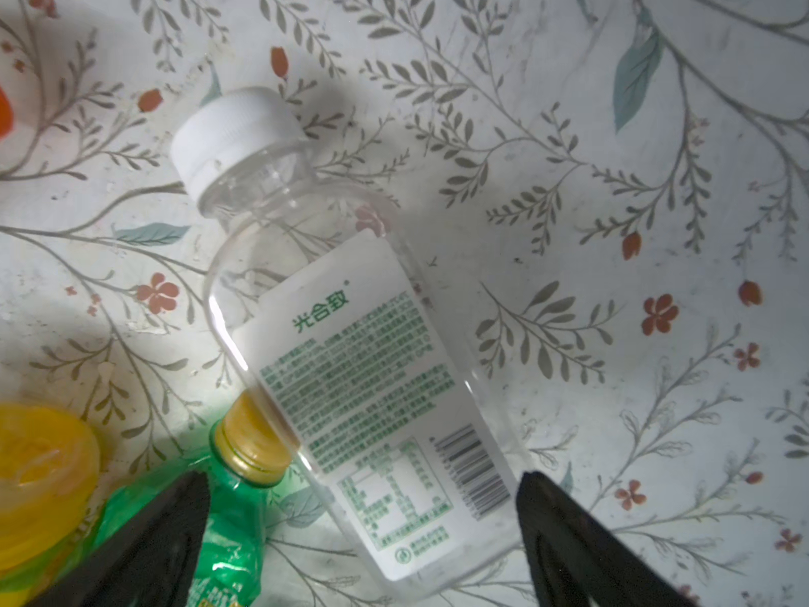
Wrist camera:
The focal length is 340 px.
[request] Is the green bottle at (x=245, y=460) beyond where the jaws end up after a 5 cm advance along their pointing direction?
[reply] No
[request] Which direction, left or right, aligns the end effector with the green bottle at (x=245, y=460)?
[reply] Left, no doubt.
